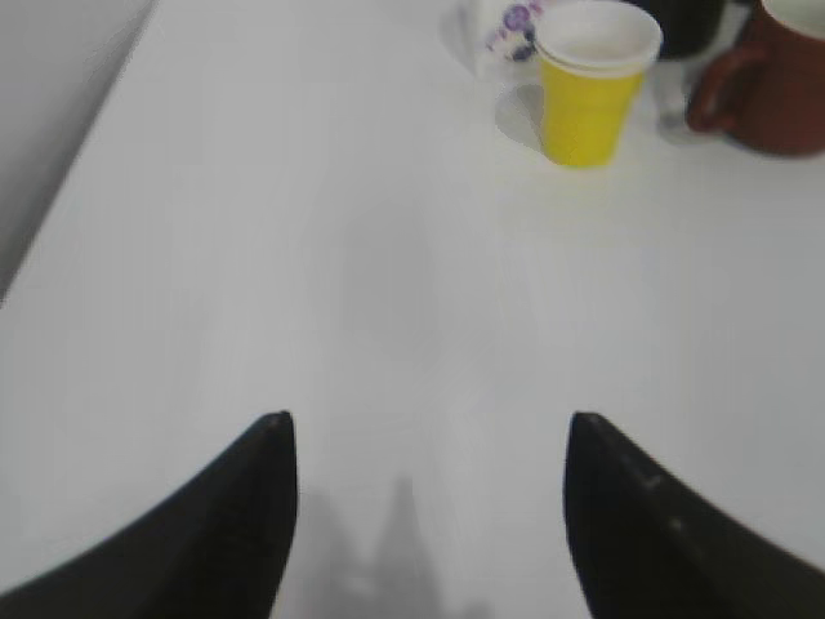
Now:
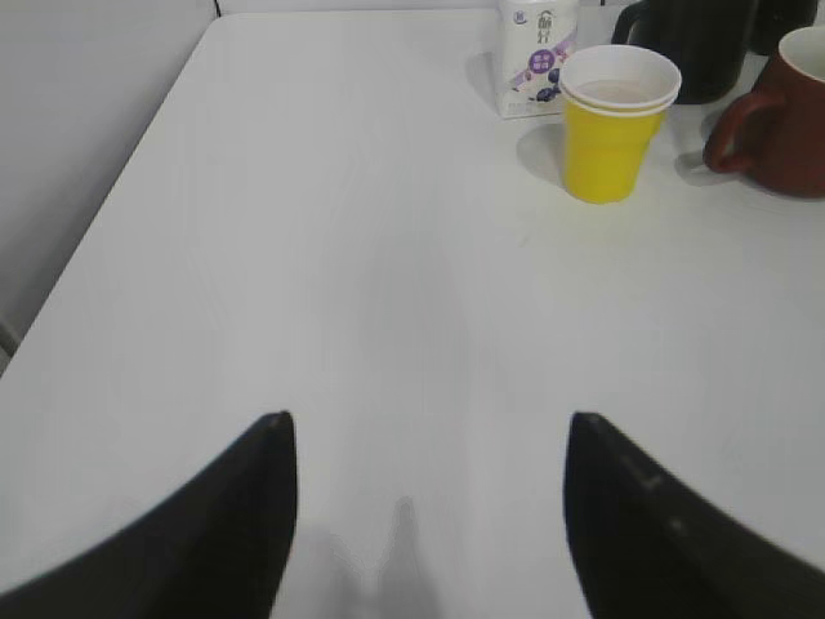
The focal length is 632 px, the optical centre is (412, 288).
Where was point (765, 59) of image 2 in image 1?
[745, 10]
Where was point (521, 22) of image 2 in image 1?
out of view
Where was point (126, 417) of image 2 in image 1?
[100, 409]
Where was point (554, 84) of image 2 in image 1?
[530, 42]
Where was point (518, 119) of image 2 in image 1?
[494, 80]
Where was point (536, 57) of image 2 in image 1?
[511, 13]
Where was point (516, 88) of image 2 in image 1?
[491, 47]
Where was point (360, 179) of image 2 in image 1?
[332, 150]
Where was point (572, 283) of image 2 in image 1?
[554, 252]
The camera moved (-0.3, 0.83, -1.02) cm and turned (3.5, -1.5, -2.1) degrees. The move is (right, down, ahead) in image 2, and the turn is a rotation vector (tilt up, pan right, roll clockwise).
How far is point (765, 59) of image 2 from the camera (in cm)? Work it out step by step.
In image 1: (745, 10)
Lens distortion: small
With the camera's turn undone = (745, 10) rotated by (-3.5, 1.5, 2.1) degrees = (767, 64)
Disparity in y = 64 - 59 = 5 px, too small to triangulate
Estimated depth ≈ 55.3 cm
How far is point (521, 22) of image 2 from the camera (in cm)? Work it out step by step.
In image 1: out of view, so can't triangulate
Estimated depth ≈ 45.4 cm
